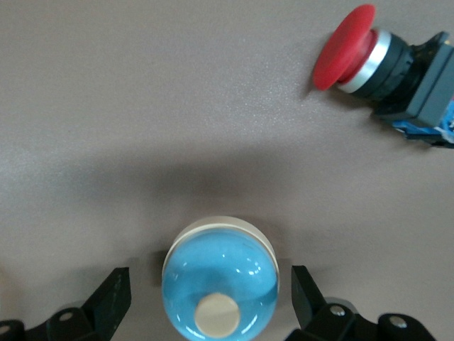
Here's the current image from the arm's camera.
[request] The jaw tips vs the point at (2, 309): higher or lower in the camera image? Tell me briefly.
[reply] The jaw tips are higher in the camera image.
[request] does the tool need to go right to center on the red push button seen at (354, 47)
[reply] Yes
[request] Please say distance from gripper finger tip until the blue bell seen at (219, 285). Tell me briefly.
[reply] About 45 mm straight-line.
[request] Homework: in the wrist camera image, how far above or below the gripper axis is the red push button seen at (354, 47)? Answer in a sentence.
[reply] Shift 114 mm up to line up.
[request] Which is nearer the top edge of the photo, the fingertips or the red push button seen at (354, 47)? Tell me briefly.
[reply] The red push button seen at (354, 47) is closer to the top edge than the fingertips.
